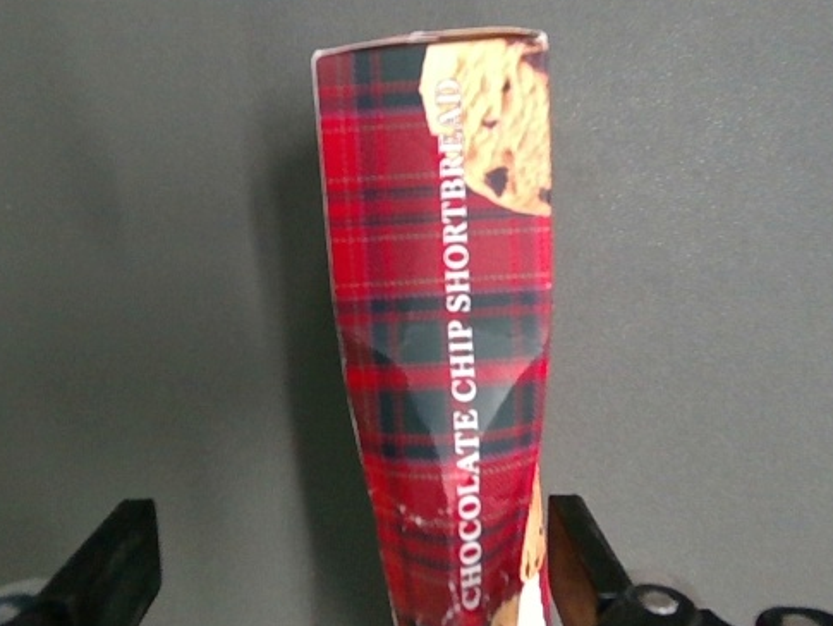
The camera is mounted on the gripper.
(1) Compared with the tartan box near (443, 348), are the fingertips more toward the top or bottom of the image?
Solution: Bottom.
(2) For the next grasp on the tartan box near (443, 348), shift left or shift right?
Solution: Right.
